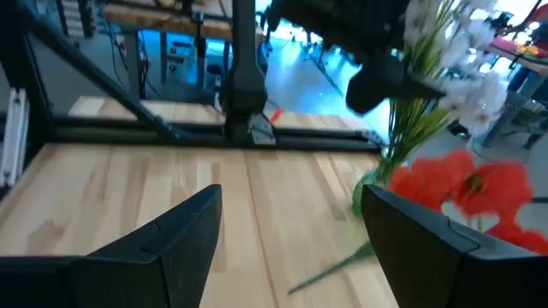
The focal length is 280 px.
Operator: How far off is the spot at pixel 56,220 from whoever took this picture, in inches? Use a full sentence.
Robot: Along the camera's viewing axis, the spot at pixel 56,220 is 15.6in out.
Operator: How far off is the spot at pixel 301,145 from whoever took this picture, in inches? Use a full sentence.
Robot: Along the camera's viewing axis, the spot at pixel 301,145 is 25.6in out.
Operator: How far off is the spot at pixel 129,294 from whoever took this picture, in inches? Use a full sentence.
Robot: Along the camera's viewing axis, the spot at pixel 129,294 is 1.8in out.
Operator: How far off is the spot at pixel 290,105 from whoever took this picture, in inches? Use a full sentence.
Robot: Along the camera's viewing axis, the spot at pixel 290,105 is 105.4in out.
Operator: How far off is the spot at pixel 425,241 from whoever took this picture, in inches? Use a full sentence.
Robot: Along the camera's viewing axis, the spot at pixel 425,241 is 2.8in out.
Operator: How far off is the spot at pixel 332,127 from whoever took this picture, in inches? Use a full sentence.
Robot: Along the camera's viewing axis, the spot at pixel 332,127 is 30.4in out.
